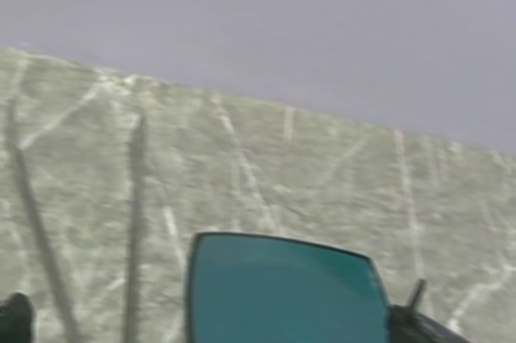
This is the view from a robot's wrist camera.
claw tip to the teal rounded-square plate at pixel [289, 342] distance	13.3 in
